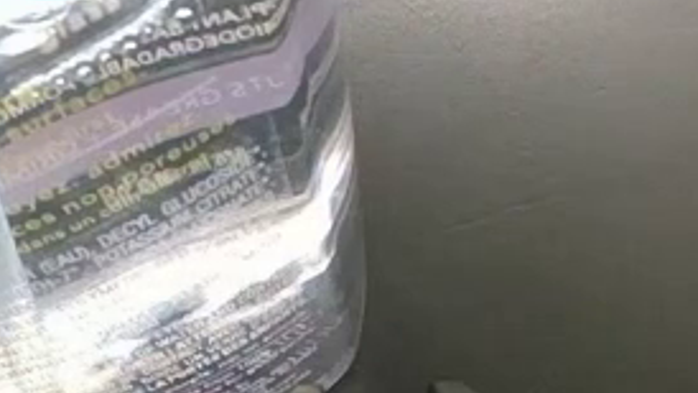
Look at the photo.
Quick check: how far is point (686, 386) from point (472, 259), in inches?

1.5in

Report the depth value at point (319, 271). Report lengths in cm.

It's roughly 11.0cm from the lens.

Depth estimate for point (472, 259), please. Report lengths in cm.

Approximately 13.6cm.

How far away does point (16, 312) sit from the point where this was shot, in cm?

Maybe 9.2cm.

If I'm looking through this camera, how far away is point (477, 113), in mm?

Close to 150mm.

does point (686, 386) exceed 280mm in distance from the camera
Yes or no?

No.

